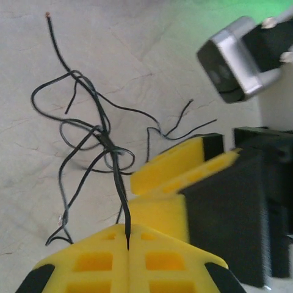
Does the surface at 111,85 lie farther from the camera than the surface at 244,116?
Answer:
no
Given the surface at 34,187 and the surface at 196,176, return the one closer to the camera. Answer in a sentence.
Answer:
The surface at 196,176 is closest.
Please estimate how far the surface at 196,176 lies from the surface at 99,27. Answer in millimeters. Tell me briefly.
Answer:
About 174 millimeters apart.
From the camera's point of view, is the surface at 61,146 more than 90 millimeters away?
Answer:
yes
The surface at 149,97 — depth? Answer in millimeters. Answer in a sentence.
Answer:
I'd say 233 millimeters.
